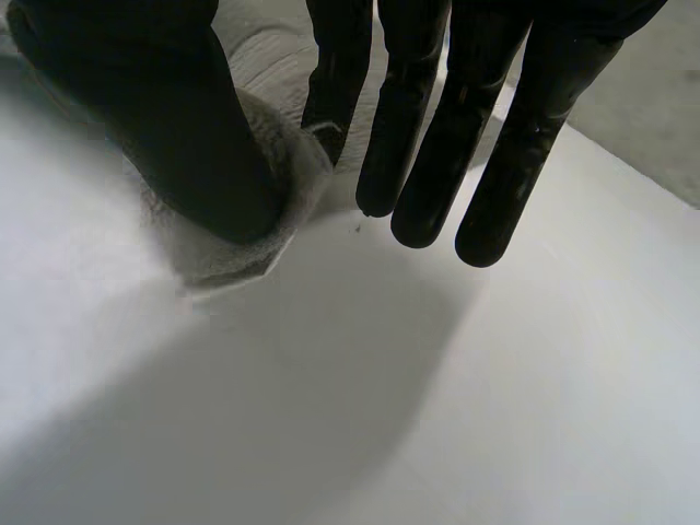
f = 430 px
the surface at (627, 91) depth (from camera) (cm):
50
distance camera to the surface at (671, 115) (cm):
48
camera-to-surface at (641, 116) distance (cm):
50
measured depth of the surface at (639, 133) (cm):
50
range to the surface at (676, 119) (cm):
48
